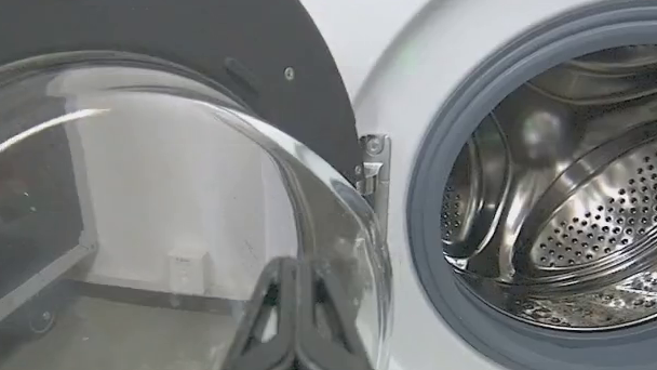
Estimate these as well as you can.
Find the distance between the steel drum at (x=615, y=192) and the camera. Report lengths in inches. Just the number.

30.3

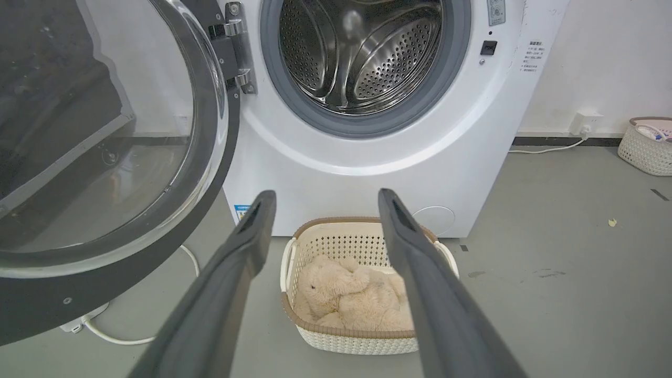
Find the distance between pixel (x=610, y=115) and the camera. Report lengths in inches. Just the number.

38.9

